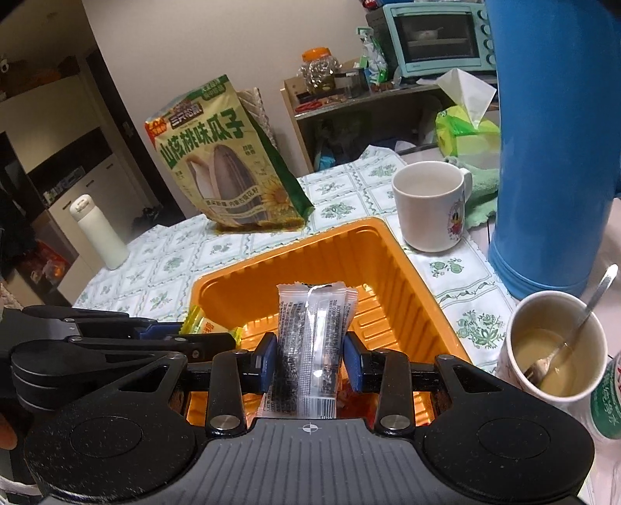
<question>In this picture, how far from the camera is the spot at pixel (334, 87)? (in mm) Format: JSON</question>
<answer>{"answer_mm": 881}</answer>
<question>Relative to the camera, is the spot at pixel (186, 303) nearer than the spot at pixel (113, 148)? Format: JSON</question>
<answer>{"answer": true}</answer>
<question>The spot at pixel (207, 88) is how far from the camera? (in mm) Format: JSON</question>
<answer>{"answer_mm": 294}</answer>
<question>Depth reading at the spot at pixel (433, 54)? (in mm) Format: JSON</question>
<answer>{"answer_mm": 765}</answer>
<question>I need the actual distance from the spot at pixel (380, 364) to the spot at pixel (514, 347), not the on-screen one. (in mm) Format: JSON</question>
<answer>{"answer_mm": 171}</answer>
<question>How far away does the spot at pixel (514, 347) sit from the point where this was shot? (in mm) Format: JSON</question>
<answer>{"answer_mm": 185}</answer>
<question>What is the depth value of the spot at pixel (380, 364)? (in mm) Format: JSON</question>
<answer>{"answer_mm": 93}</answer>
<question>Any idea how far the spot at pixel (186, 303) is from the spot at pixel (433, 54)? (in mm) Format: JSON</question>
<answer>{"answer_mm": 1100}</answer>
